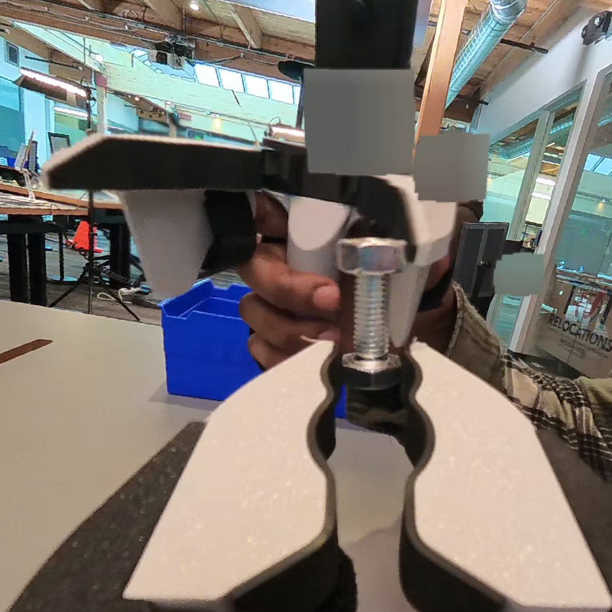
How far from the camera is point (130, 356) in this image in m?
0.65

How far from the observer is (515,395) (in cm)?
34.4

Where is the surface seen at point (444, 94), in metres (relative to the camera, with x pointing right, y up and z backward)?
(1.148, 1.630, -3.916)

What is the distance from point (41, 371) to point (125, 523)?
21.83 inches

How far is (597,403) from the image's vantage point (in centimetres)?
36.4

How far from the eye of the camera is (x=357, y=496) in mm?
376

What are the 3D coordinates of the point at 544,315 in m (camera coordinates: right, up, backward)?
(2.271, -0.110, -4.135)

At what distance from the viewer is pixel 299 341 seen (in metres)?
0.23

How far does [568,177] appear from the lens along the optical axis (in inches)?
150.42

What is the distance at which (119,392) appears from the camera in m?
0.53

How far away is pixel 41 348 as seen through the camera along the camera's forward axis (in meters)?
0.64

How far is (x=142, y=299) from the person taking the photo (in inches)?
159.65

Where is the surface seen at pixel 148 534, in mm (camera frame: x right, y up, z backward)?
(-24, -36, -70)
